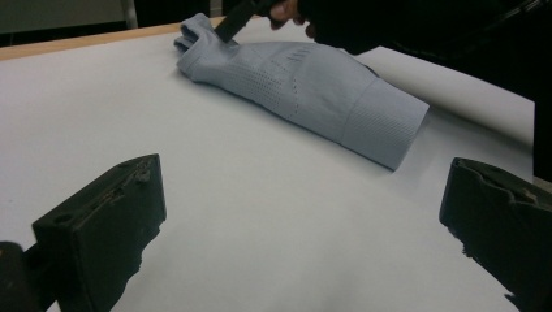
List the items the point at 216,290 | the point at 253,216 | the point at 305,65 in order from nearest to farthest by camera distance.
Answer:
the point at 216,290
the point at 253,216
the point at 305,65

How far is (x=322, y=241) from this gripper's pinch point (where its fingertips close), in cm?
8.7

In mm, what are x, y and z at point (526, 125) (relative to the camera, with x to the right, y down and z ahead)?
(316, -39, 353)

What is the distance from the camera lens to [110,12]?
5.235 ft

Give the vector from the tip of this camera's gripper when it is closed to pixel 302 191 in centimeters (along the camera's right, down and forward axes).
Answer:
(1.1, 2.0, 10.2)

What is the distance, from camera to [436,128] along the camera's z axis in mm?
319

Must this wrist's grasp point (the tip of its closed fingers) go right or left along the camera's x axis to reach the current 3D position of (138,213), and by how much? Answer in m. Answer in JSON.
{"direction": "left", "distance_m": 0.047}

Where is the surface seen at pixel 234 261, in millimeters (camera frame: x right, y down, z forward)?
(-24, 62, 164)

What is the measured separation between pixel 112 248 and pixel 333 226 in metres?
0.15

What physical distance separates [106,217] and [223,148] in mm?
180

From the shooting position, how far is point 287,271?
16.4 cm

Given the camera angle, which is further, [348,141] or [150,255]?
[348,141]

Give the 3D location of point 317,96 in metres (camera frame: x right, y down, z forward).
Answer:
(0.039, -0.057, 0.270)

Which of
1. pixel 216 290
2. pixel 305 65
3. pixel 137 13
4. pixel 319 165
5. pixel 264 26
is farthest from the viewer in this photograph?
pixel 137 13

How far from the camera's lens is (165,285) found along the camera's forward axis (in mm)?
149

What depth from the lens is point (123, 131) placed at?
0.24 meters

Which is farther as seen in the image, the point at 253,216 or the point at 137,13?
the point at 137,13

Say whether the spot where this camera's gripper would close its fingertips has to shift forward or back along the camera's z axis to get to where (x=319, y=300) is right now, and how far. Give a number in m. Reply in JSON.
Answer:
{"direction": "forward", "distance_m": 0.039}

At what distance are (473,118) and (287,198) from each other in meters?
0.29

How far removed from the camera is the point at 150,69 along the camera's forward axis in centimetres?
34.2

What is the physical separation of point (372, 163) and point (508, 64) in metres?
0.21

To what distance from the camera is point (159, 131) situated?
0.25 metres

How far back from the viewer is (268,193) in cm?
21.0

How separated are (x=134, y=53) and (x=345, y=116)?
0.29m

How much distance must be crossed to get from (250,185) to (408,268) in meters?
0.12

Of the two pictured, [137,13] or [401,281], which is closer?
[401,281]

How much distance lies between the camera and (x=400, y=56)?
51.3 cm
